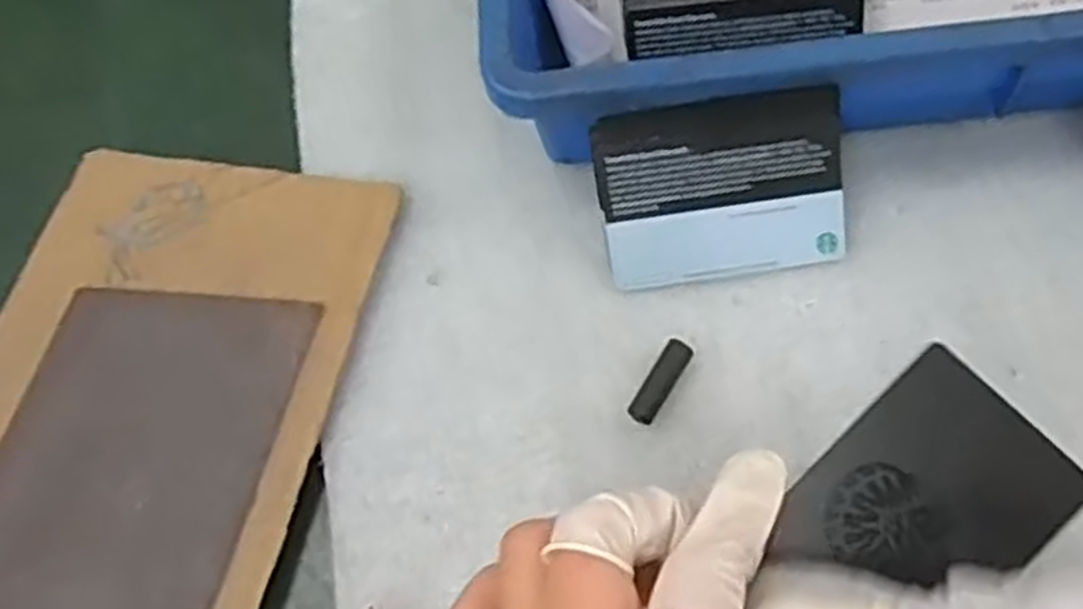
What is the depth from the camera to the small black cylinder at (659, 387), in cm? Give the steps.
Opposite edges: (684, 342), (635, 422)
Real size across the line of sight ≈ 3.2 cm
Size in pixels = √((684 - 635)² + (422 - 342)²) = 94 px
Focal length ≈ 950 px
Distance = focal length × real size / size in pixels = 950 × 3.2 / 94 = 32.3 cm
